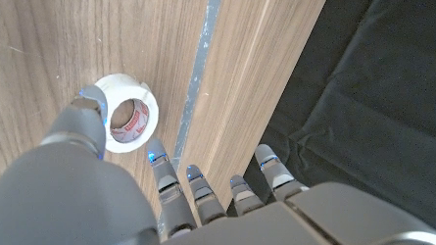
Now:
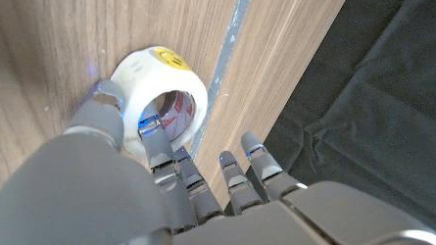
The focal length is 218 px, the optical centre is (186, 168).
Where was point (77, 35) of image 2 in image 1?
[82, 26]
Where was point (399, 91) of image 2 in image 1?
[365, 98]
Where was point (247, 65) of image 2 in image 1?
[223, 70]
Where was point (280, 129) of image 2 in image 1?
[268, 138]
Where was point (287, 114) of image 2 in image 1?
[273, 124]
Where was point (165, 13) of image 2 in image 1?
[146, 18]
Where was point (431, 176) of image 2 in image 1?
[403, 175]
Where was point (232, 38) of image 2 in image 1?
[205, 45]
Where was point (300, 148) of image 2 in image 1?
[287, 155]
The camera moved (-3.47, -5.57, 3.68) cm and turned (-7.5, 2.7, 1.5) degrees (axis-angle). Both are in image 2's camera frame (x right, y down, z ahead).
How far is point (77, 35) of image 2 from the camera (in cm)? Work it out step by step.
Match in image 1: (82, 26)
Lens distortion: small, but non-square pixels can throw off triangulation
Estimated depth ~ 11.2 cm
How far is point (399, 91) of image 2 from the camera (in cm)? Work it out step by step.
Match in image 1: (365, 98)
Lens distortion: small, but non-square pixels can throw off triangulation
Estimated depth ~ 31.0 cm
